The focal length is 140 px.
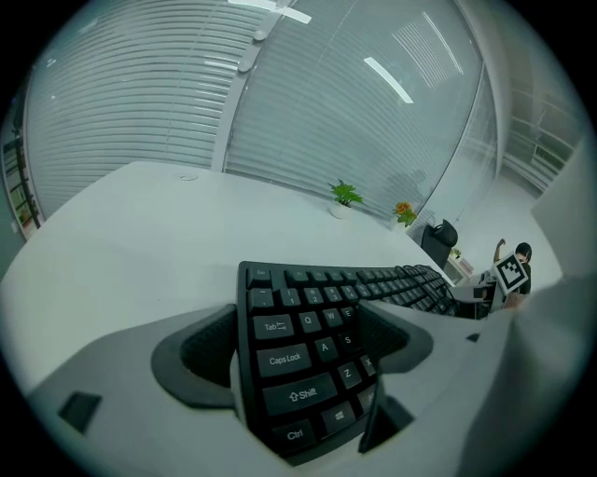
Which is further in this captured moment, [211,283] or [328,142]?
[328,142]

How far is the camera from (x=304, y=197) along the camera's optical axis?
449 mm

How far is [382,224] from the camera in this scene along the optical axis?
1.957 ft

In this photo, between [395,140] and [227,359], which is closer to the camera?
[227,359]

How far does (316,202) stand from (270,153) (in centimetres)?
21.3

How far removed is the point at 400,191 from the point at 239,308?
31.39 inches

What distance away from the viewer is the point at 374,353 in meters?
0.067

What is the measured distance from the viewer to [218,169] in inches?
14.07

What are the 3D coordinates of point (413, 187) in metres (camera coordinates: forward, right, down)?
(0.604, 0.607, -0.258)

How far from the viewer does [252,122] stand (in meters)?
0.316

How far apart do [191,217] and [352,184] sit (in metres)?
0.519

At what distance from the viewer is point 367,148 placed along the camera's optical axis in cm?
43.3

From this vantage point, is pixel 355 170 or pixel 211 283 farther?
pixel 355 170

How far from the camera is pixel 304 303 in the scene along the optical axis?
9.8cm

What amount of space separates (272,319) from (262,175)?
1.390 feet

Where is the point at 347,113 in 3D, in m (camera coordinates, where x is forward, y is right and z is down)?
(0.348, 0.153, -0.390)

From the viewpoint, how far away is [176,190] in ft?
0.758
